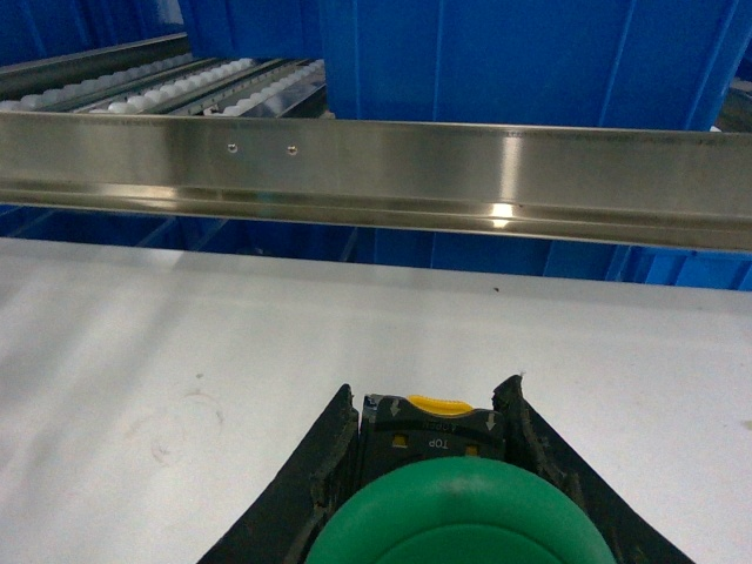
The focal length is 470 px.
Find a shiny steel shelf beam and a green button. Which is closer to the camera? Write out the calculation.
Shiny steel shelf beam: at (675, 188), depth ≈ 38.5 cm
Green button: at (458, 510), depth ≈ 6.3 cm
Compare the depths: 6.3 < 38.5
Closer to the camera: green button
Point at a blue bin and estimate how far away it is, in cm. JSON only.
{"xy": [591, 64], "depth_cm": 36.0}
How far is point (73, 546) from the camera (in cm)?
32.3
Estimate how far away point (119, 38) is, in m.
0.907
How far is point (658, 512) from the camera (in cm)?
32.9
